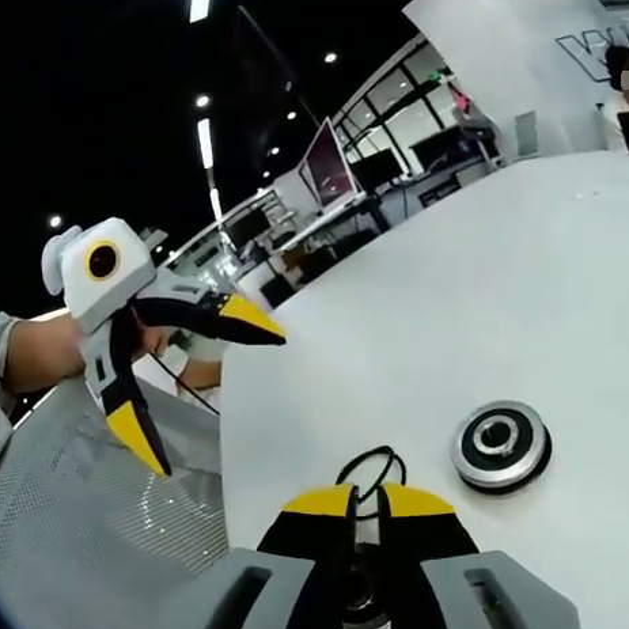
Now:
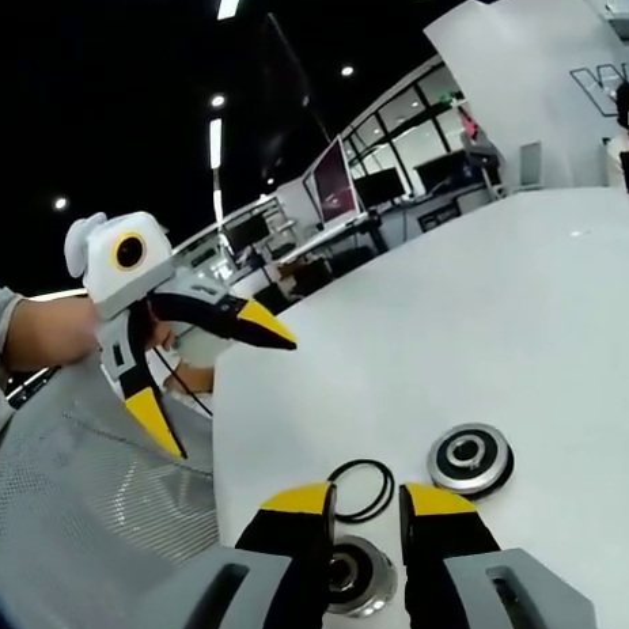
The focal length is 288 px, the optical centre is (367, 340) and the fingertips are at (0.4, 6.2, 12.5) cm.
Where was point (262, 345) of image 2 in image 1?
[250, 342]
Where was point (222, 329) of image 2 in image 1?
[207, 329]
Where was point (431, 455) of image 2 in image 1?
[455, 443]
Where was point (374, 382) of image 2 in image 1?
[385, 364]
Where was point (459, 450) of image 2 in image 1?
[488, 434]
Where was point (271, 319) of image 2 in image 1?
[259, 313]
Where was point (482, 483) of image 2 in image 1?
[518, 473]
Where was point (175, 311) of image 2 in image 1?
[160, 315]
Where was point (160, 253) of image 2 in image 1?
[136, 258]
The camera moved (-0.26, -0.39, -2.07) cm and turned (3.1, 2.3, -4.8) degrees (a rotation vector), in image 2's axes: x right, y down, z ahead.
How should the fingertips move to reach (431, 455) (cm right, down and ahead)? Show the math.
In image 1: (455, 443)
Lens distortion: too large to triangulate
Depth by eye ≈ 13.9 cm
Right of the camera ≈ 3.3 cm
Down from the camera ≈ 6.0 cm
Offset = (right, down, depth) - fingertips = (3.3, 6.0, 13.9) - (0.4, 6.2, 12.5) = (2.9, -0.2, 1.4) cm
Between the fingers? maybe
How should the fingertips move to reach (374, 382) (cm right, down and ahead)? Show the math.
In image 1: (385, 364)
Lens distortion: small
Without the rotation = (385, 364) rotated by (-3.1, -2.3, 4.8) degrees = (371, 381)
Parallax in x = 371 - 374 = -3 px, too small to triangulate
Depth by eye ≈ 25.1 cm
Right of the camera = (x - centre x) * depth / focal length = (374 - 367) * 25.1 / 288 = 0.6 cm
Down from the camera = (y - centre y) * depth / focal length = (382 - 340) * 25.1 / 288 = 3.7 cm
Offset = (right, down, depth) - fingertips = (0.6, 3.7, 25.1) - (0.4, 6.2, 12.5) = (0.2, -2.5, 12.6) cm
Between the fingers? no
